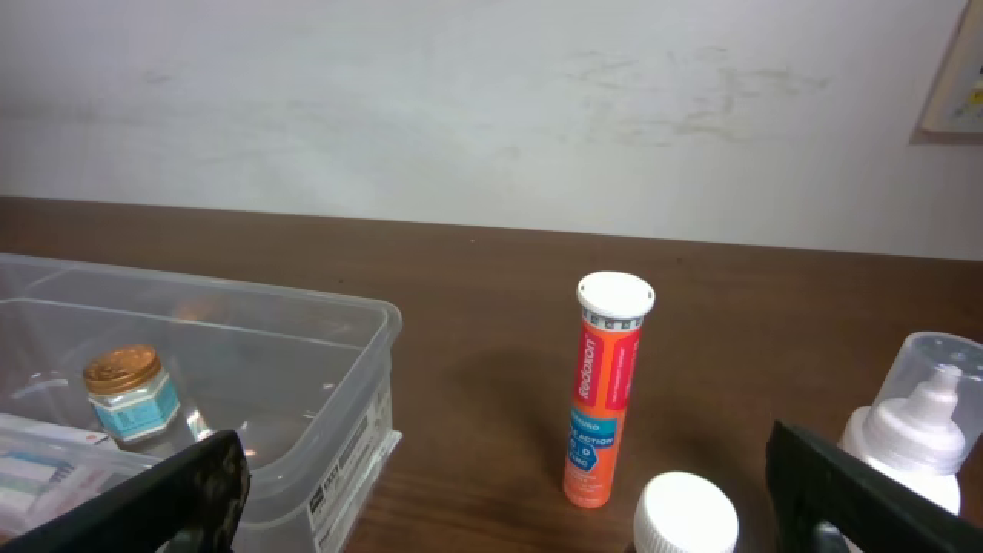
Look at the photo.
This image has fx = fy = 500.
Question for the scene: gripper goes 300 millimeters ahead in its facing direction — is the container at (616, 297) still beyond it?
No.
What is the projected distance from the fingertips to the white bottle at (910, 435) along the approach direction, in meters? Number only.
0.07
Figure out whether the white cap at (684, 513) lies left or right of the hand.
right
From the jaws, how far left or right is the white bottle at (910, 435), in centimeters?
15 to the right
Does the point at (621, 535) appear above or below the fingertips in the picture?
Below.
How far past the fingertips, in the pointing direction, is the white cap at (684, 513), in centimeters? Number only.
4
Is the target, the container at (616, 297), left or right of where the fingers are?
right
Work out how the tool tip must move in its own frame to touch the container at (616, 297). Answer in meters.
0.06 to the right, 0.03 down, 0.12 forward
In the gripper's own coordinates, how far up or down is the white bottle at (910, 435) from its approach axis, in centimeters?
6 down
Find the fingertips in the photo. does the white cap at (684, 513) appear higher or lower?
Lower.
